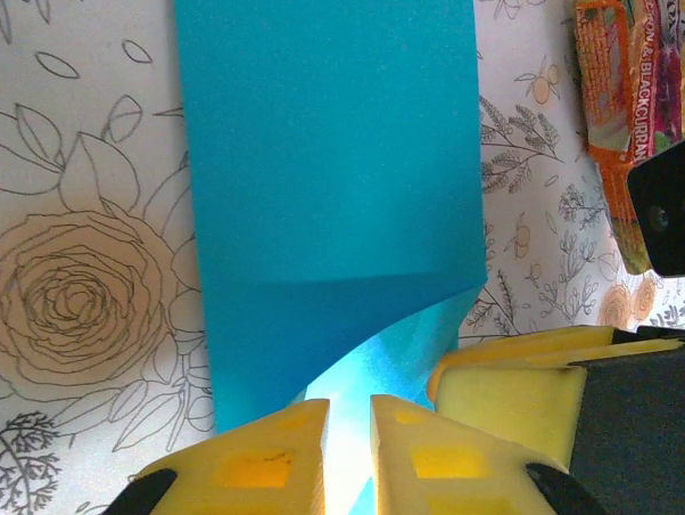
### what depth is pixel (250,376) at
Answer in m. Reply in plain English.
The z-distance from the camera to pixel (250,376) is 0.118 meters.

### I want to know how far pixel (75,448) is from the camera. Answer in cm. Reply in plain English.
From the lens, pixel (75,448) is about 9.8 centimeters away.

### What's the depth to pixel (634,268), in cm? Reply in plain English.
In this image, the depth of pixel (634,268) is roughly 20.9 centimeters.

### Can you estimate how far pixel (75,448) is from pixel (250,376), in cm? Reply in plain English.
The vector from pixel (250,376) to pixel (75,448) has a length of 4.2 centimeters.

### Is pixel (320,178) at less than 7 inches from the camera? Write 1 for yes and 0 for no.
1

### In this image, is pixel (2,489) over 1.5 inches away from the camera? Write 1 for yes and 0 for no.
1

